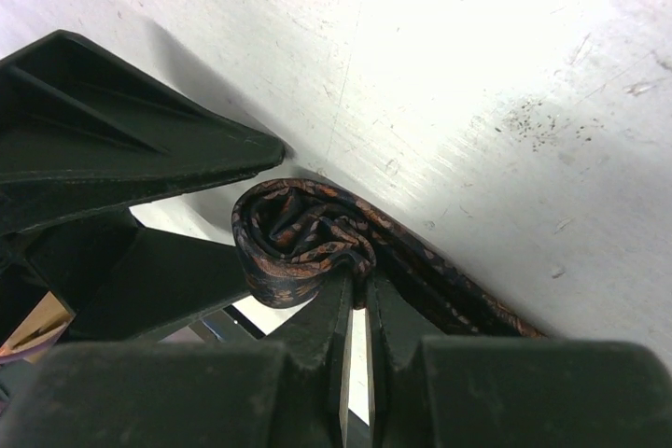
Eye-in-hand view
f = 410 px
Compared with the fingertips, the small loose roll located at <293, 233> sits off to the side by 0.9 in left.
